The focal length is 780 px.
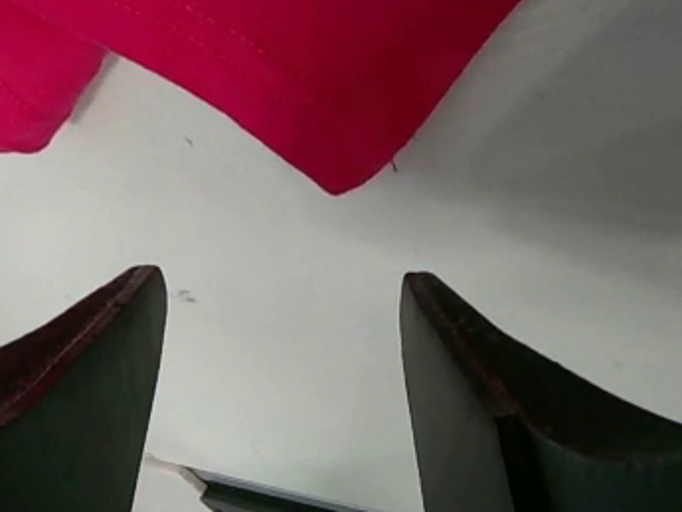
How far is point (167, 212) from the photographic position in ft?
0.736

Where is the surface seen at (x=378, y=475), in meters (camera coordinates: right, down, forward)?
(0.014, 0.084, 0.306)

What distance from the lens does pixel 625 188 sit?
138 millimetres

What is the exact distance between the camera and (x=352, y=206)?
0.180 metres

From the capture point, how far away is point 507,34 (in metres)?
0.124

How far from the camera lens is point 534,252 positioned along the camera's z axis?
16.3 cm

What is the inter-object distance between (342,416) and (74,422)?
7.33 inches

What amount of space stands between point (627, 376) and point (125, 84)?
137 millimetres

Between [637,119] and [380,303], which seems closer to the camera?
[637,119]

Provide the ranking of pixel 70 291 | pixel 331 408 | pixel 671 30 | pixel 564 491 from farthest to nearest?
pixel 70 291 > pixel 331 408 > pixel 671 30 > pixel 564 491

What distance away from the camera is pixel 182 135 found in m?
0.191

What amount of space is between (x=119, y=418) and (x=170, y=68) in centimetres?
6.9

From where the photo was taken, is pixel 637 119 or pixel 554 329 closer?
pixel 637 119

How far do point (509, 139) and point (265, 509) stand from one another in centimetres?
31.1

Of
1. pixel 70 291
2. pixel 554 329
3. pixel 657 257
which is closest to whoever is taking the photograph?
pixel 657 257

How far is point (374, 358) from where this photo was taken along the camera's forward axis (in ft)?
0.766

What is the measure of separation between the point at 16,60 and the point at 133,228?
8.4cm

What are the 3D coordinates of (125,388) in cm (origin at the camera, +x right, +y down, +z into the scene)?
(-3.5, 2.1, 12.6)

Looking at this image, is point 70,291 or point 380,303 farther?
point 70,291

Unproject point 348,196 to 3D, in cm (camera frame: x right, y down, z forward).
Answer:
(0.2, -1.4, 17.8)

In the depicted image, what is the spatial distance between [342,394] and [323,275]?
2.71 inches

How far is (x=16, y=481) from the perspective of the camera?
81mm

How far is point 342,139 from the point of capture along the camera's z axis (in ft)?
0.499
